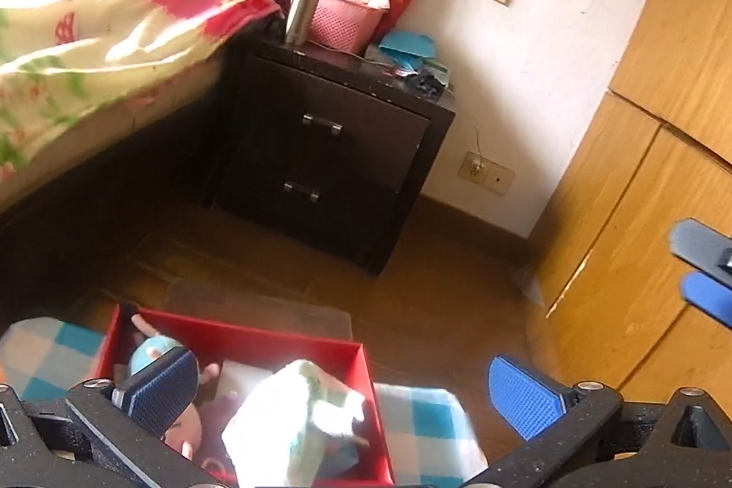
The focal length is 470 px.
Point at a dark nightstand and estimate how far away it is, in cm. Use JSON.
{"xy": [336, 145], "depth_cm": 108.4}
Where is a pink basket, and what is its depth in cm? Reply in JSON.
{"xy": [345, 19], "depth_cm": 110.0}
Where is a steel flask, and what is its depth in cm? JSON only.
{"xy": [302, 7], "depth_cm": 102.1}
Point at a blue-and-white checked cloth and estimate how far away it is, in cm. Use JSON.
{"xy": [424, 412], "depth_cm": 56.5}
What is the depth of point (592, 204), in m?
1.12
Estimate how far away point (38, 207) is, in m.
0.57
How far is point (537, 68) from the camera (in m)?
1.26
